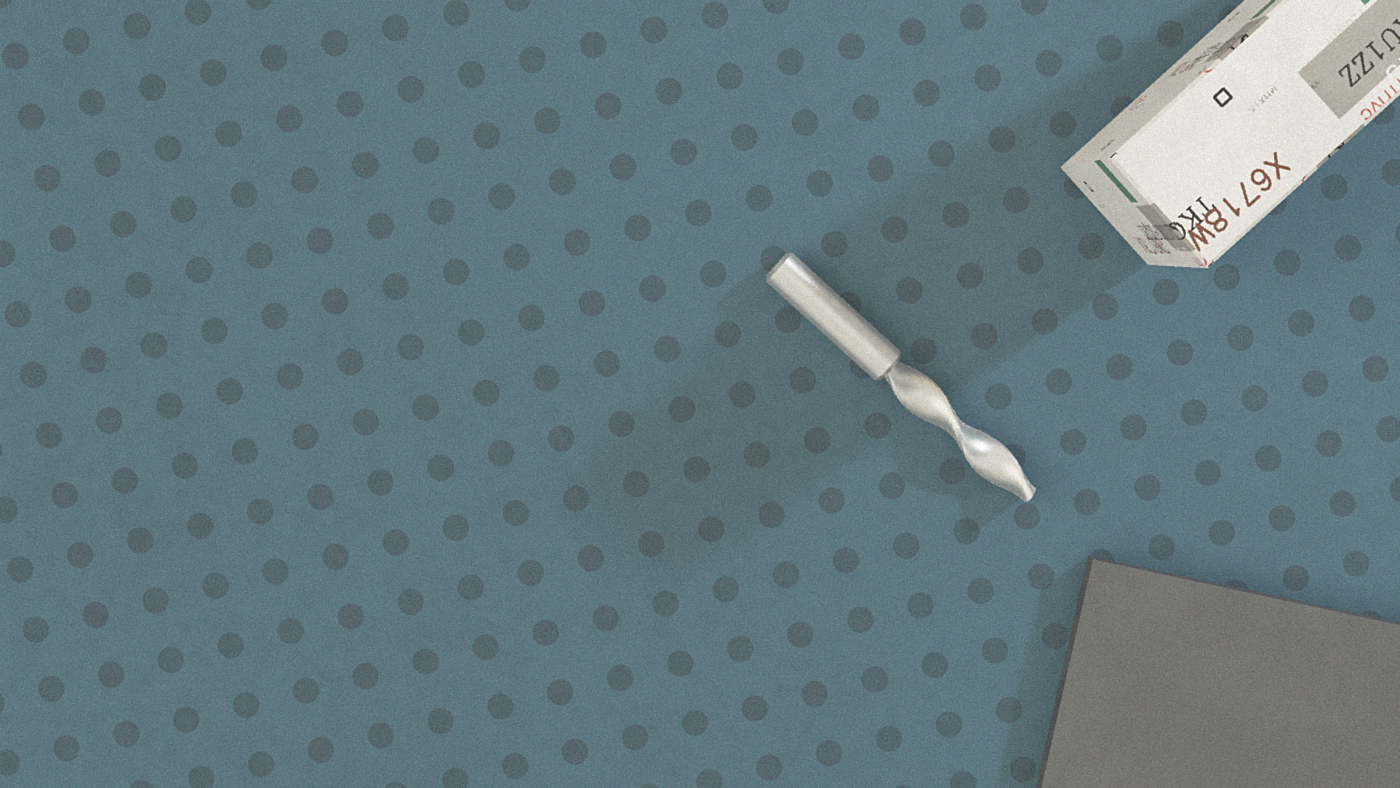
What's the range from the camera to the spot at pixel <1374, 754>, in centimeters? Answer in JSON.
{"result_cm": 58.7}
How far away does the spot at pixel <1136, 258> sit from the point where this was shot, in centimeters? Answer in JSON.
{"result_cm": 58.8}
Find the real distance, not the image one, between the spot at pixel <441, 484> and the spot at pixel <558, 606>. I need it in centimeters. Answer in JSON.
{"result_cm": 3.9}
